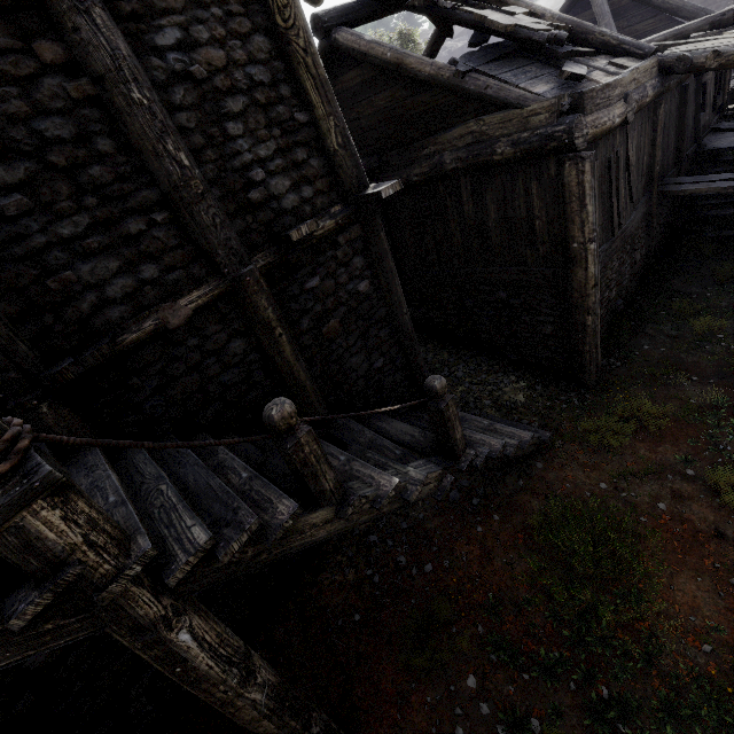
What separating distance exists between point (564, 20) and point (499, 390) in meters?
8.96

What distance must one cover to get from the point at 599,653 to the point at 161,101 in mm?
8186

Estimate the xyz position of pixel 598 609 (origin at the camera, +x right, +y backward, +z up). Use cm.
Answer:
(301, -479, -316)

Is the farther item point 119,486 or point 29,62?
point 29,62

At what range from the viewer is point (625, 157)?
26.1 feet

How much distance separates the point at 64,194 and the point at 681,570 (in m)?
8.60

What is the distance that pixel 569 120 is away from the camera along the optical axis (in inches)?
237

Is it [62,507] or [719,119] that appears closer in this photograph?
[62,507]

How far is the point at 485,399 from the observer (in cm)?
837

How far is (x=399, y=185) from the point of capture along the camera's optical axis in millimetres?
5520

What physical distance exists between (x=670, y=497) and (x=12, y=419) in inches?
314

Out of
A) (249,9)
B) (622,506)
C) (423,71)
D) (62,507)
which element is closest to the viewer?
(62,507)

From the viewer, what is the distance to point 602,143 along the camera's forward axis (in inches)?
275

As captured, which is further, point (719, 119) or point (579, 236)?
point (719, 119)

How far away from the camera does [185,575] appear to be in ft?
8.58

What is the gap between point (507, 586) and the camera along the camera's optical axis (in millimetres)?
5465

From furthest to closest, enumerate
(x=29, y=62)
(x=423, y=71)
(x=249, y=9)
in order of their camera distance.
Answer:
1. (x=423, y=71)
2. (x=249, y=9)
3. (x=29, y=62)

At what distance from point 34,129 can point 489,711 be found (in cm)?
784

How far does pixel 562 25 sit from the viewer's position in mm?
7754

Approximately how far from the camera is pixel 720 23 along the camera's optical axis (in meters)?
10.1

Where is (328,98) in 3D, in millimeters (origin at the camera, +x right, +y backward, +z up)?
(-530, -5059, 3707)

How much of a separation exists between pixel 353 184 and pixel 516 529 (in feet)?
20.1

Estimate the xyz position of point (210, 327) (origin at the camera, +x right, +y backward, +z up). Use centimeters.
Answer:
(-195, -458, 49)
